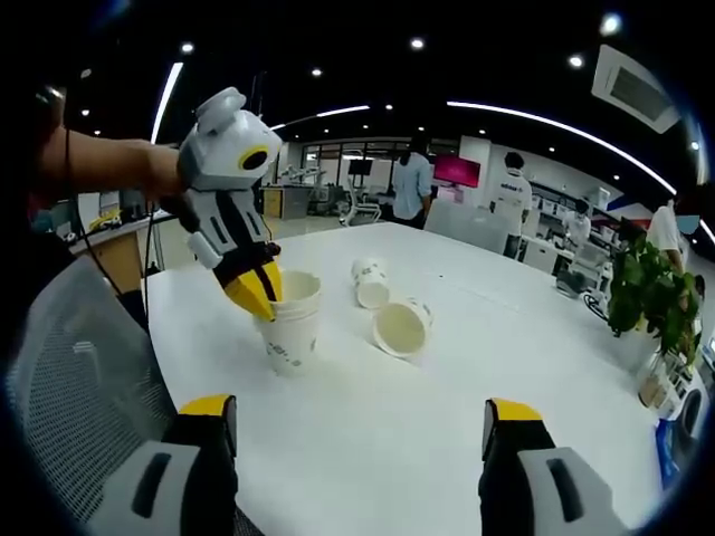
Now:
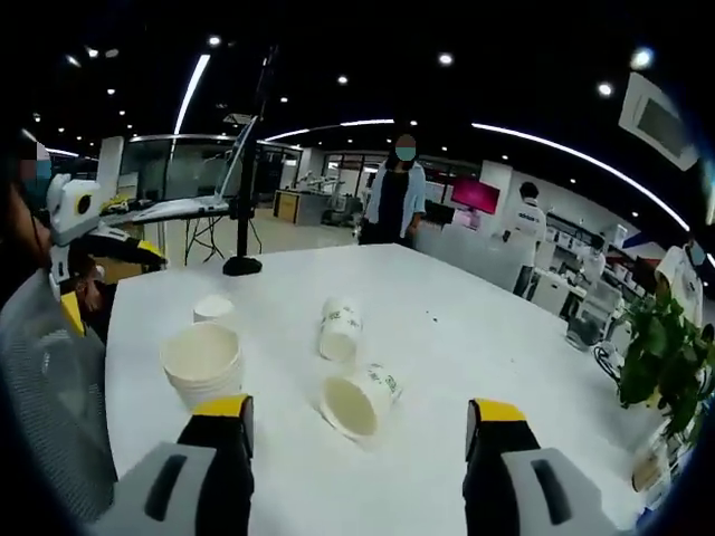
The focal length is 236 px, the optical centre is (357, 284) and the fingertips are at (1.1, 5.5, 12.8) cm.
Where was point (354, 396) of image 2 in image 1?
[406, 318]
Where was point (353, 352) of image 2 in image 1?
[387, 297]
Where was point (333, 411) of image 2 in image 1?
[383, 338]
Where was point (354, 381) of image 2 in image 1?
[405, 304]
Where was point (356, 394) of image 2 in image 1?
[408, 315]
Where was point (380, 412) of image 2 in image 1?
[427, 330]
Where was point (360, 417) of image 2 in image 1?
[410, 335]
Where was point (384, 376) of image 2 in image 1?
[421, 304]
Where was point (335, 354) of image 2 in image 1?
[372, 301]
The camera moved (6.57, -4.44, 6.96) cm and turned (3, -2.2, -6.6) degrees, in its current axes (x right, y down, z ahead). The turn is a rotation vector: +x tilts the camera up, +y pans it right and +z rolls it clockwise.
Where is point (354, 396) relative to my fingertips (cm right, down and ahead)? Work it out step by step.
Same point in image 1: (406, 318)
Lens distortion: too large to triangulate
Estimated depth ≈ 20.4 cm
Right of the camera ≈ -0.3 cm
Down from the camera ≈ 10.6 cm
From the fingertips = (right, down, depth) − fingertips = (-0.3, 10.6, 20.4) − (1.1, 5.5, 12.8) = (-1.4, 5.1, 7.6) cm
Between the fingers? no
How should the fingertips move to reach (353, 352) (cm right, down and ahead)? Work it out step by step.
Same point in image 1: (387, 297)
Lens distortion: small
With the camera's turn undone = (387, 297) rotated by (-3, 2.2, 6.6) degrees = (394, 313)
Parallax in x = 394 − 353 = 41 px
Pixels from centre = 394 − 357 = 37 px
Depth = (focal length × move right − pixels from centre × move ahead) / parallax = (236 × 6.57 − 37 × 6.96) / 41 = (1550.52 − 257.52) / 41 = 1293 / 41 = 31.5 cm
Right of the camera ≈ -0.6 cm
Down from the camera ≈ 9.3 cm
From the fingertips = (right, down, depth) − fingertips = (-0.6, 9.3, 31.5) − (1.1, 5.5, 12.8) = (-1.7, 3.8, 18.7) cm
Between the fingers? no
